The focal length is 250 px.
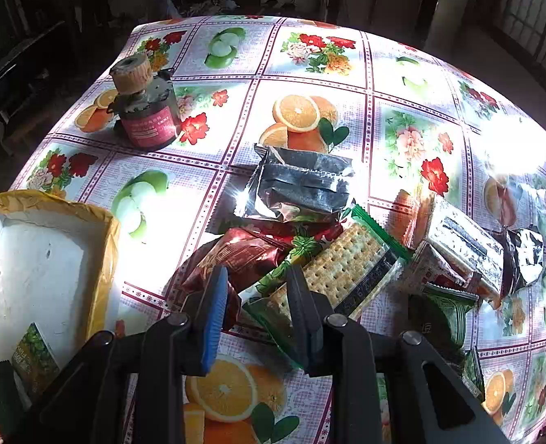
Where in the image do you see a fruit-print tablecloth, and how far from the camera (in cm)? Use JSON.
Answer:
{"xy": [412, 63], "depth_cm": 24.3}

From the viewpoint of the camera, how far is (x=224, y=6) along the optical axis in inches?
54.80

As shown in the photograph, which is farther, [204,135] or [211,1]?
[211,1]

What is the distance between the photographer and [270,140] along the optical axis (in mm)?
224

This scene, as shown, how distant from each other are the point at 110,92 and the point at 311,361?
36.9 centimetres

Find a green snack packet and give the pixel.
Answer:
(33, 357)

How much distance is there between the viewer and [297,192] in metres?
0.172

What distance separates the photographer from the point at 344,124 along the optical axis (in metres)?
0.223

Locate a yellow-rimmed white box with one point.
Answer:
(33, 264)

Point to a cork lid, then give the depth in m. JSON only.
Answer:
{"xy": [133, 75], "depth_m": 0.144}

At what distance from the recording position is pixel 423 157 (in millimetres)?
210

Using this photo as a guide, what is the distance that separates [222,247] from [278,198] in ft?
0.170

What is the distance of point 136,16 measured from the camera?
54.21 inches

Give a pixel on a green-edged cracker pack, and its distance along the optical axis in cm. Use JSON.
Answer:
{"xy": [344, 264], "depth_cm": 15.3}

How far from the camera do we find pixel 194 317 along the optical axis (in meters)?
0.081

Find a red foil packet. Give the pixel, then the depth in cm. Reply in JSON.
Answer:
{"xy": [233, 255], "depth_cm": 13.9}

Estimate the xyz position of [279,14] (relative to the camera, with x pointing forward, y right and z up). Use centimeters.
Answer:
(139.7, 8.2, 153.4)

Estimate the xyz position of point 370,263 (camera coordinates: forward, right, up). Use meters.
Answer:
(0.154, 0.064, -0.027)

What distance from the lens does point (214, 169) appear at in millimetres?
208

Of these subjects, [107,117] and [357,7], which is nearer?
[107,117]

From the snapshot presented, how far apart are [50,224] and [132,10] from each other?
2426 mm

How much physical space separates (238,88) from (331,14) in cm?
184.4
